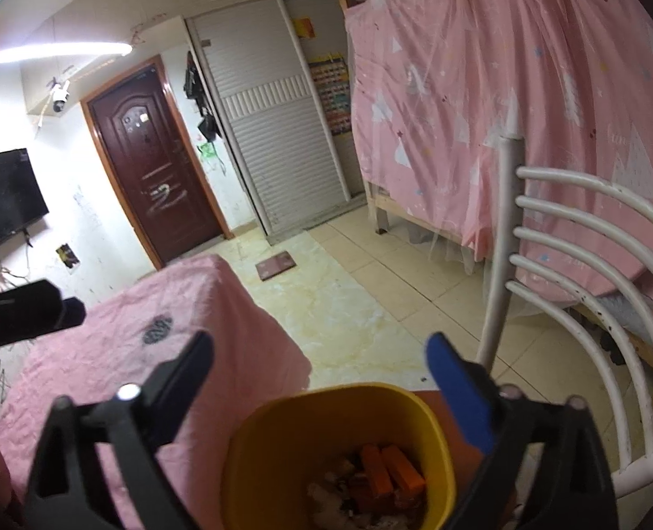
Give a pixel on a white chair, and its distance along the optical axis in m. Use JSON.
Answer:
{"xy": [551, 274], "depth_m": 0.217}

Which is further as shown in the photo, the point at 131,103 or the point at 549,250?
the point at 131,103

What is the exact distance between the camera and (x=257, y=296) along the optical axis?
1.681 metres

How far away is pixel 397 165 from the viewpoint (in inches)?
51.88

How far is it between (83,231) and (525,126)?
2943mm

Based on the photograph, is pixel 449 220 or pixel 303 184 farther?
pixel 303 184

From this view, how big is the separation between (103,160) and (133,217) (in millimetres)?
671

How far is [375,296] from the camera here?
1377mm

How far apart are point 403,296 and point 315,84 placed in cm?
172.6

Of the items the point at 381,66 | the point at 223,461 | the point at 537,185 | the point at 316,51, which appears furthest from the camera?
the point at 316,51

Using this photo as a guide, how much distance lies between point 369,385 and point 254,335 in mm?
184

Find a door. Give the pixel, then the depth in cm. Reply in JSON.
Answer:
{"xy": [149, 169], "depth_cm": 215.3}

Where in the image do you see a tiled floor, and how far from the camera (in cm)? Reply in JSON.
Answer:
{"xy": [337, 302], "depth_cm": 141.8}

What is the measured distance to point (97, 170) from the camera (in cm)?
183.4

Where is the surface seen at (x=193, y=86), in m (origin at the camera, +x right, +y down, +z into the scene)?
(-0.945, -1.285, 1.495)

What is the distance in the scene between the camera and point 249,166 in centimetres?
189.4

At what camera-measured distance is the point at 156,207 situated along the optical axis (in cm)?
230.9

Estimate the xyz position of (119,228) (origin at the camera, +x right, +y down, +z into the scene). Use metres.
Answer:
(-2.058, -0.364, 2.148)

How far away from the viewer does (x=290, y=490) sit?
277mm

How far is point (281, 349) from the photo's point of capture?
0.436m
